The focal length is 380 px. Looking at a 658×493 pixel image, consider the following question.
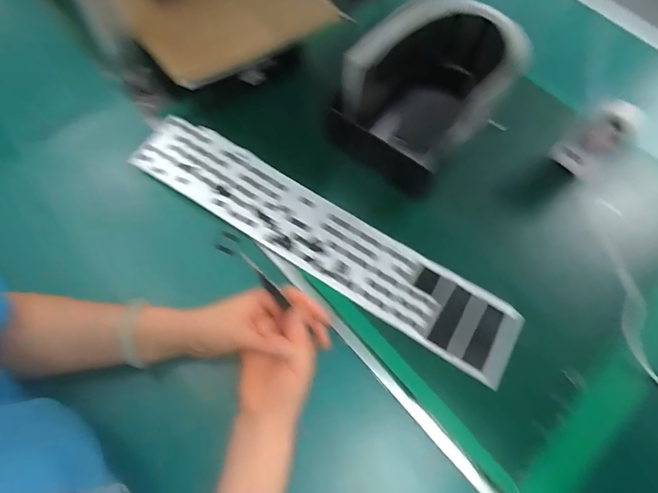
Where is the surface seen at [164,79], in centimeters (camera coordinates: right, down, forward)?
(-21.7, -22.1, 50.0)

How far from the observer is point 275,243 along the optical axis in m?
0.438

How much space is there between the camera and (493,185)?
0.577 m

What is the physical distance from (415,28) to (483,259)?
1.217 ft

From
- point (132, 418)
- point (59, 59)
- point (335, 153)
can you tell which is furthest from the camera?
point (59, 59)

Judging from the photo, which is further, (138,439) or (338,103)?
(338,103)

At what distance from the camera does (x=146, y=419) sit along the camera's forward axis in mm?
393

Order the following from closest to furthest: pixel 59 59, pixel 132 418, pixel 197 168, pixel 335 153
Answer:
pixel 132 418 < pixel 197 168 < pixel 335 153 < pixel 59 59

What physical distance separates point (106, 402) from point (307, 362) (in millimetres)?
212

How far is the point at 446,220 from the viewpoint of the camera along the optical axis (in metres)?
0.617

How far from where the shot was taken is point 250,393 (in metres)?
0.344

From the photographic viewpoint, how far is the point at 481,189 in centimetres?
57.9

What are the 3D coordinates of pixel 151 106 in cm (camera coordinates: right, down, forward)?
(-25.1, -19.7, 53.2)

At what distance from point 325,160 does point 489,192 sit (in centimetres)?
28.6

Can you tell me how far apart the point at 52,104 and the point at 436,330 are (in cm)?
96.0

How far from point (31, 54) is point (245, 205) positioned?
690 mm

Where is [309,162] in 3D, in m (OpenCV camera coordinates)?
(-0.036, -0.153, 0.687)

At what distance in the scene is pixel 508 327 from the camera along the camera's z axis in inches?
16.39

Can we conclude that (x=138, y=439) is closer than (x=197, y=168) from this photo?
Yes

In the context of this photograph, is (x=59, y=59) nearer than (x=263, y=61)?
No

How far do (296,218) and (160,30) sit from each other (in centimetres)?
39.2

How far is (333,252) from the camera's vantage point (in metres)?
0.435

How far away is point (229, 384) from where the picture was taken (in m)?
0.416
